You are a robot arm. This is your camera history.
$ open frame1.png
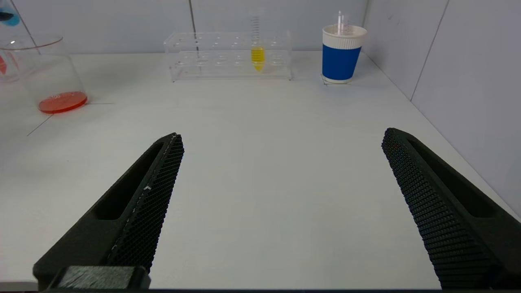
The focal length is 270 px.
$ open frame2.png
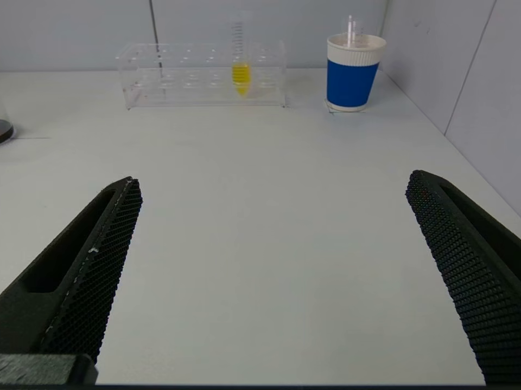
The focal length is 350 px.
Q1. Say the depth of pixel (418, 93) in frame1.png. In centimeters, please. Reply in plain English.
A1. 42.1 centimetres, roughly.

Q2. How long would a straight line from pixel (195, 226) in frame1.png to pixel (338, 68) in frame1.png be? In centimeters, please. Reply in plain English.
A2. Best guess: 37.6 centimetres.

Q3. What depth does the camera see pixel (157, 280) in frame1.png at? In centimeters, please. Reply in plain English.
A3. Pixel (157, 280) in frame1.png sits about 21.2 centimetres away.

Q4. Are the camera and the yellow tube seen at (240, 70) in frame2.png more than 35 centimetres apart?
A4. Yep

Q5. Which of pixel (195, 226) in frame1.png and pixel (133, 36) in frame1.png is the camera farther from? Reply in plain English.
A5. Pixel (133, 36) in frame1.png.

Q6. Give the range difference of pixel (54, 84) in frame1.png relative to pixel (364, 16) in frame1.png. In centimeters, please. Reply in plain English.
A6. Depth difference is -21.7 centimetres.

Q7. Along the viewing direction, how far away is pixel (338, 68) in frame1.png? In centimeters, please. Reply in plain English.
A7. About 48.1 centimetres.

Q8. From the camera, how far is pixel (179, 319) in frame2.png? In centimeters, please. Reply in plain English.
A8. Roughly 23.9 centimetres.

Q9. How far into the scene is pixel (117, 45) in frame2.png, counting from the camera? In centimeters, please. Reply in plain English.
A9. That's 63.2 centimetres.

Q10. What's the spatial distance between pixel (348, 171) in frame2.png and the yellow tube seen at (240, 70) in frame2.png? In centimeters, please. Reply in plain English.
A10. Around 22.6 centimetres, point to point.

